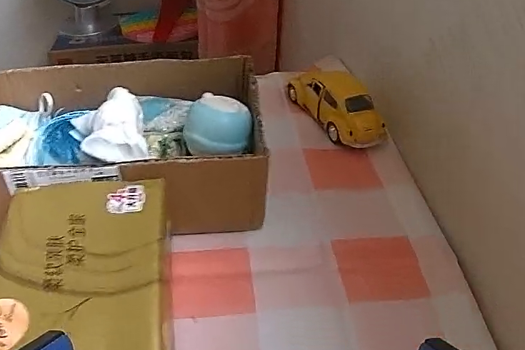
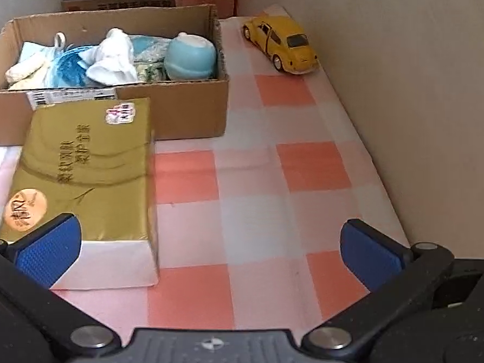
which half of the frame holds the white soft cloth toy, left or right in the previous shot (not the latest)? left
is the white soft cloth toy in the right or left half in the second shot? left
